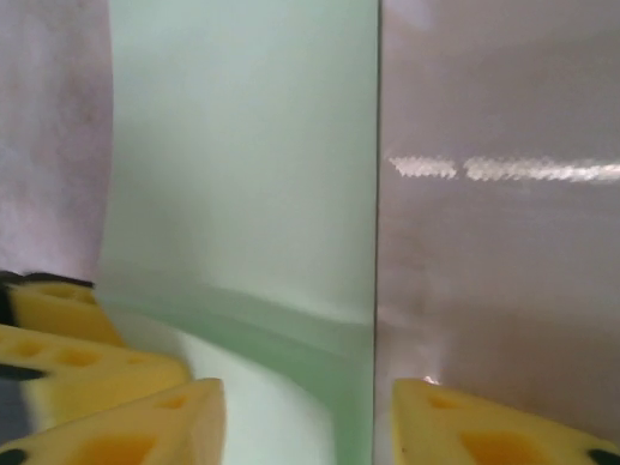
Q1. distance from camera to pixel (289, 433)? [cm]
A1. Roughly 13.2 cm.

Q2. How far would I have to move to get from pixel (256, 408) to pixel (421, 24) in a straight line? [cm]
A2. Roughly 11.2 cm.

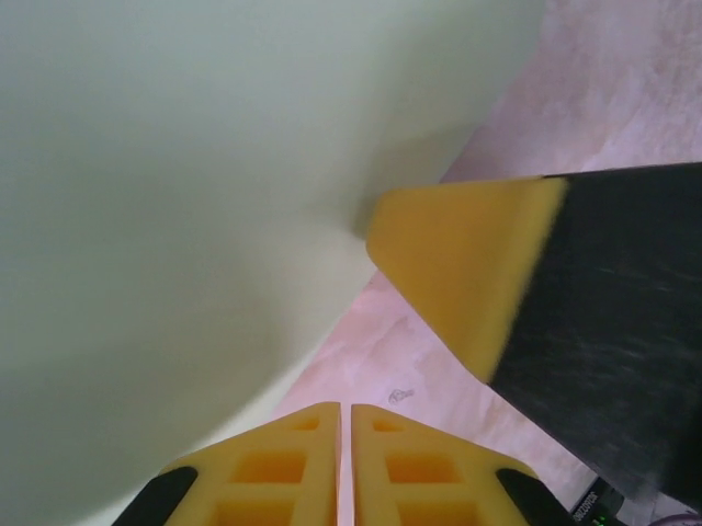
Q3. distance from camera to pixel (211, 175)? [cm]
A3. Roughly 9.2 cm.

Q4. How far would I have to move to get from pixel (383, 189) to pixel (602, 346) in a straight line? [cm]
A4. Roughly 7.8 cm.

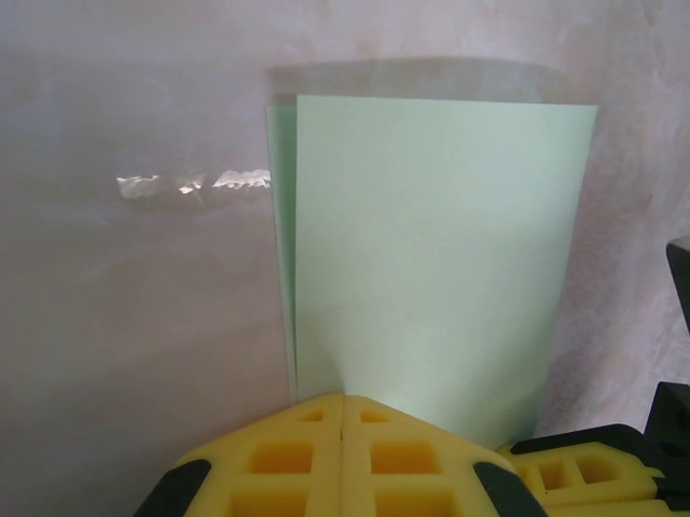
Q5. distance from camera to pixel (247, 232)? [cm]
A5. Roughly 7.0 cm.

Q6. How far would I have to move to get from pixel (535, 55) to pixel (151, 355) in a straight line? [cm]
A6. Roughly 10.9 cm.

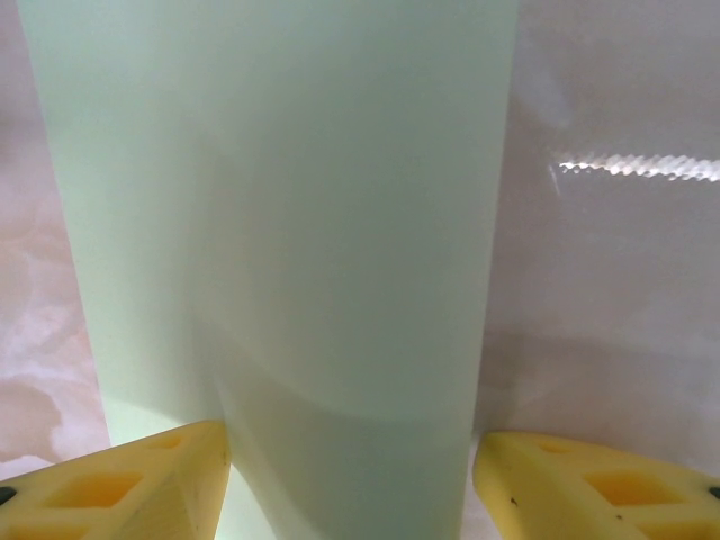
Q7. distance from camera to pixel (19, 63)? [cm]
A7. Roughly 7.2 cm.

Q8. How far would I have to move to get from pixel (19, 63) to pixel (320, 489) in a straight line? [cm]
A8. Roughly 9.2 cm.

